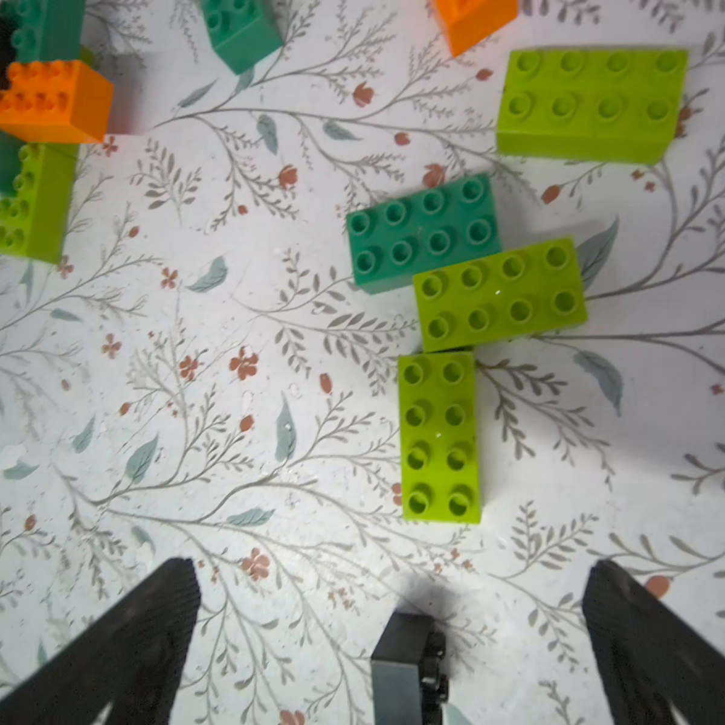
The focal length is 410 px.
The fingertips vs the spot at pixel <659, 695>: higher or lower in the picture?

higher

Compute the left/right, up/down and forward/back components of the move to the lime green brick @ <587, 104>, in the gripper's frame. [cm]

7.3 right; 9.9 up; 11.6 forward

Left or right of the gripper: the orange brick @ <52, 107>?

left

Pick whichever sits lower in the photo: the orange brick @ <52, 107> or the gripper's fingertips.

the gripper's fingertips

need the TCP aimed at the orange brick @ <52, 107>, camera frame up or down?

up

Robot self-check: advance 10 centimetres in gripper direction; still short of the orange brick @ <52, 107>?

yes

